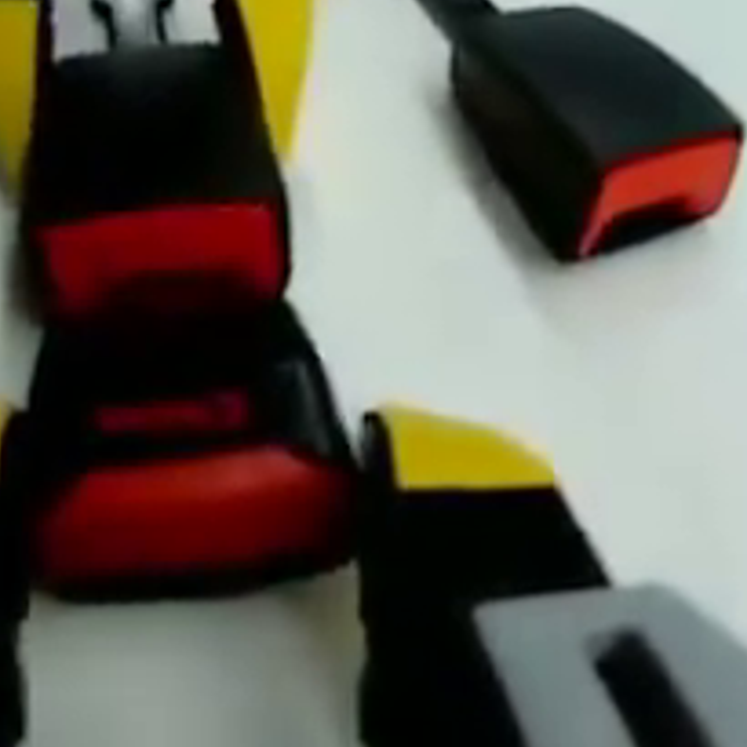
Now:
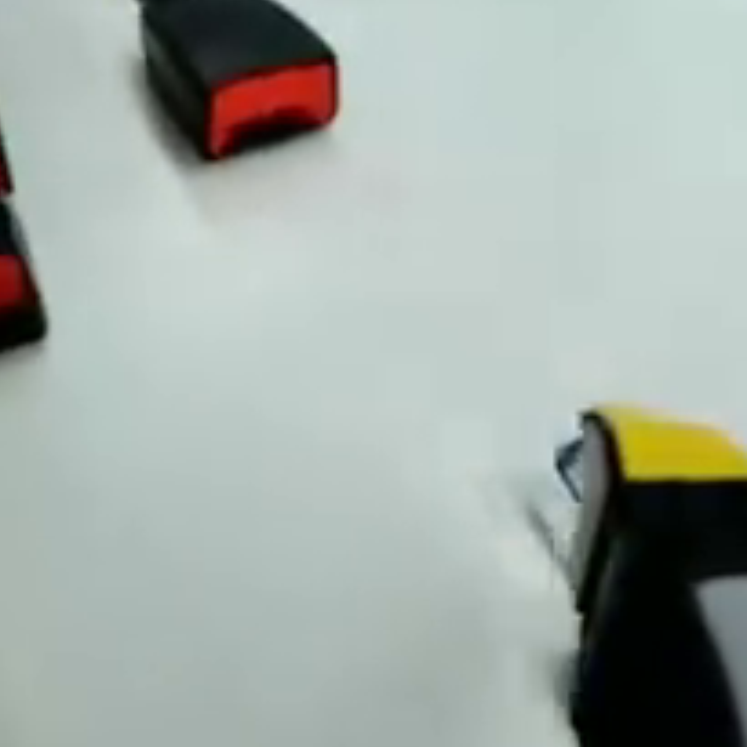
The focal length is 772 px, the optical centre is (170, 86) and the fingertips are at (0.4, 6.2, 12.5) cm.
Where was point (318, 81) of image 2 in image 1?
[719, 161]
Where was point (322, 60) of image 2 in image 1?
[728, 132]
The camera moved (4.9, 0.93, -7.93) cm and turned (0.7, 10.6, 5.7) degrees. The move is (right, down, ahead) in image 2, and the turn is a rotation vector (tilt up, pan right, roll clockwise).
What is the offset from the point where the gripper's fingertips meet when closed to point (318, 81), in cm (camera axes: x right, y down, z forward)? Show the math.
Same point in image 1: (719, 161)
Lens distortion: too large to triangulate
Estimated depth ≈ 24.0 cm
Right of the camera = (x - centre x) * depth / focal length = (318 - 170) * 24.0 / 772 = 4.6 cm
Down from the camera = (y - centre y) * depth / focal length = (81 - 86) * 24.0 / 772 = -0.2 cm
From the fingertips = (right, down, depth) - fingertips = (4.6, -0.2, 24.0) - (0.4, 6.2, 12.5) = (4.2, -6.4, 11.5) cm
Between the fingers? no
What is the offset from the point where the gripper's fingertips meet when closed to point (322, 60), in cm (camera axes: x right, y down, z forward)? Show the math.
Same point in image 1: (728, 132)
Lens distortion: too large to triangulate
Estimated depth ≈ 23.8 cm
Right of the camera = (x - centre x) * depth / focal length = (322 - 170) * 23.8 / 772 = 4.7 cm
Down from the camera = (y - centre y) * depth / focal length = (60 - 86) * 23.8 / 772 = -0.8 cm
From the fingertips = (right, down, depth) - fingertips = (4.7, -0.8, 23.8) - (0.4, 6.2, 12.5) = (4.3, -7.0, 11.3) cm
Between the fingers? no
